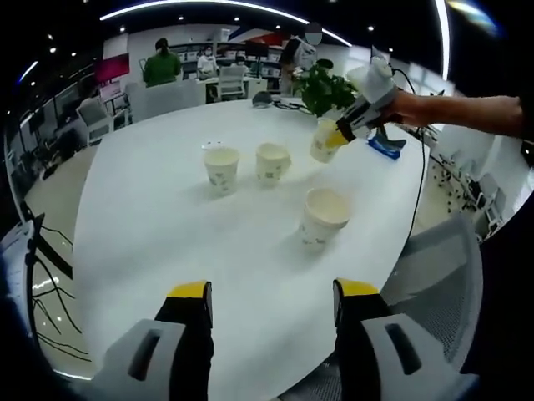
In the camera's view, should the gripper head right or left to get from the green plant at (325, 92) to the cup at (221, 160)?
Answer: Left
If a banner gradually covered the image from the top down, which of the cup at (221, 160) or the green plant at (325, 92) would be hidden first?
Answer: The green plant
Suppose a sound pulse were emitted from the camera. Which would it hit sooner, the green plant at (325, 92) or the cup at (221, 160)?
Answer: The cup
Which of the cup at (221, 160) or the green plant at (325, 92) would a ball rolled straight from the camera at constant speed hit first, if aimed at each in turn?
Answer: The cup
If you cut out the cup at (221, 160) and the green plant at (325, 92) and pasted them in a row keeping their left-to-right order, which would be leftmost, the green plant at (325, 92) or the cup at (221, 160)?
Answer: The cup
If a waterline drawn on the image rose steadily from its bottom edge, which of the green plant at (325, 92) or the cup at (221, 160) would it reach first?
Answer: The cup
